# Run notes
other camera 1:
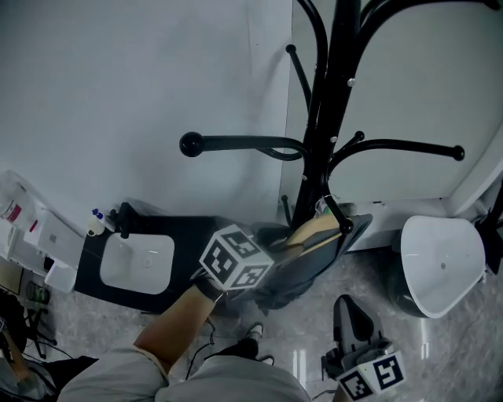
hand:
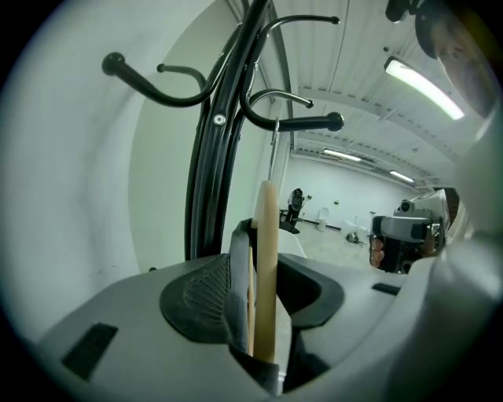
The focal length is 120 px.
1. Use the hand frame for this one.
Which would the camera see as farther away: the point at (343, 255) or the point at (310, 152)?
point at (310, 152)
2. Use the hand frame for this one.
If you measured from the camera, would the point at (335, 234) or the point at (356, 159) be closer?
point at (356, 159)
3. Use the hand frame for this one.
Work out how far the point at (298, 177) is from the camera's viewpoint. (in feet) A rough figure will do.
14
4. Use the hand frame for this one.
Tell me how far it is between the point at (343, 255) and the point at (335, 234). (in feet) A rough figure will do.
5
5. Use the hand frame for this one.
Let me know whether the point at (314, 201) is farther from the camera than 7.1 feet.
Yep
